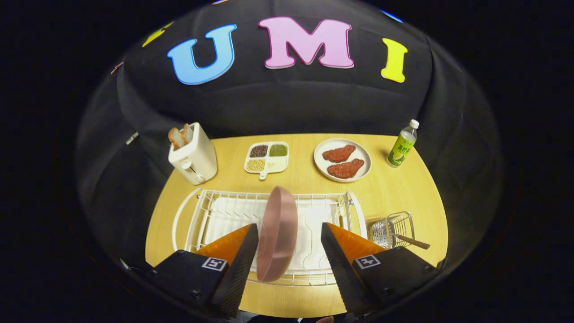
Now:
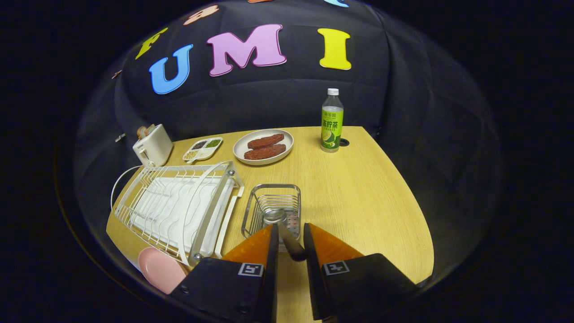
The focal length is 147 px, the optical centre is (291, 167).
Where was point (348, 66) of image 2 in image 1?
[402, 79]
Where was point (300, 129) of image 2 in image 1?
[361, 138]
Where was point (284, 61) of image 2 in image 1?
[351, 65]
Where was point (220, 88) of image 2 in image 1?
[278, 83]
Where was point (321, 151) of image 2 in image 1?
[388, 166]
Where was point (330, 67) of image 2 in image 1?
[389, 78]
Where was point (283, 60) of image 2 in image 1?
[351, 64]
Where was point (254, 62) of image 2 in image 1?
[321, 60]
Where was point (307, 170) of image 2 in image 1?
[385, 186]
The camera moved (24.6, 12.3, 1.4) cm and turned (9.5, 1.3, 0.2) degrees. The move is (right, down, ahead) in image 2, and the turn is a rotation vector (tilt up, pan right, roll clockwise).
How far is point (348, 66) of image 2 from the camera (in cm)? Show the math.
In image 1: (402, 79)
Lens distortion: too large to triangulate
Depth by eye ≈ 46.0 cm
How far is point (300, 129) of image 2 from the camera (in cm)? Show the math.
In image 1: (361, 138)
Lens distortion: too large to triangulate
Depth by eye ≈ 56.6 cm
